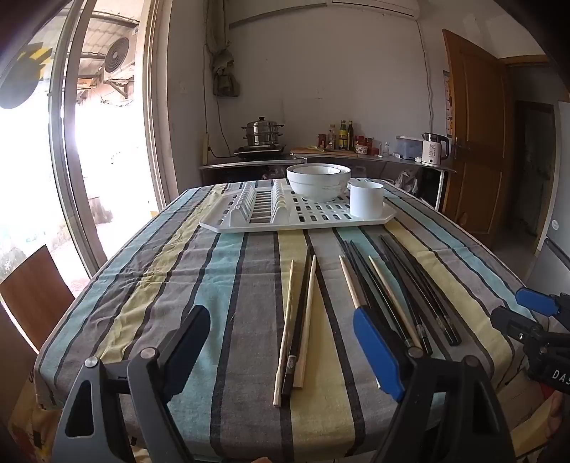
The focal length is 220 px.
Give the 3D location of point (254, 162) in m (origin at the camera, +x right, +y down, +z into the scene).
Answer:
(-0.180, -0.559, 1.326)

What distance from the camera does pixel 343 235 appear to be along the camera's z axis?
36.5 cm

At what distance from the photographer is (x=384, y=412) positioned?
0.379ft

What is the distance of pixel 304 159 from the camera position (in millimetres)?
1316

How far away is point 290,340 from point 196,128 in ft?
5.056

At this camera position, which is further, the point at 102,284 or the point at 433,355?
the point at 102,284

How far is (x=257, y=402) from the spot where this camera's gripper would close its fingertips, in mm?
82

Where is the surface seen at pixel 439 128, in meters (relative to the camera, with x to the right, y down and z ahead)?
(1.397, -1.074, 1.354)

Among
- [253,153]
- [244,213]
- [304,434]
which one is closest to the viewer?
[304,434]

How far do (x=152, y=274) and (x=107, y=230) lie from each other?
117.24 inches

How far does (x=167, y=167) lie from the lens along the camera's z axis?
1149 millimetres

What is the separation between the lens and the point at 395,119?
1417mm

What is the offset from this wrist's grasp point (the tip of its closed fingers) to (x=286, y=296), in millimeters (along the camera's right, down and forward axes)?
(5, 18, 110)

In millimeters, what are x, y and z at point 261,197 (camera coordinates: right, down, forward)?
(-55, -134, 554)

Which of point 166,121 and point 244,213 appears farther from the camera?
point 166,121

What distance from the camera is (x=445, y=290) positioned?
22.5 cm

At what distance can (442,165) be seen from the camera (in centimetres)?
118.1

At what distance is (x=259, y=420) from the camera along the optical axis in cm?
12.1

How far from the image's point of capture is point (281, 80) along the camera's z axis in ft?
4.668

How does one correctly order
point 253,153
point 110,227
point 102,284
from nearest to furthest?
point 102,284 → point 253,153 → point 110,227

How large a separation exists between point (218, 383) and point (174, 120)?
1.401m

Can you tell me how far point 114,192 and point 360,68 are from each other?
9.545ft

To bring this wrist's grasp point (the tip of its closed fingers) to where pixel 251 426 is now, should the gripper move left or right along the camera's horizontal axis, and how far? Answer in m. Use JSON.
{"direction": "left", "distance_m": 0.022}

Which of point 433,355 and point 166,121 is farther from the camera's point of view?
point 166,121

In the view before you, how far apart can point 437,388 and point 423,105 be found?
2134mm

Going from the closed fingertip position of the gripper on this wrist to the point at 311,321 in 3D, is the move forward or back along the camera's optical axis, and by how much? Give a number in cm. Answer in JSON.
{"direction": "forward", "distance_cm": 7.6}

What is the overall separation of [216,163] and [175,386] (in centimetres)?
158.0
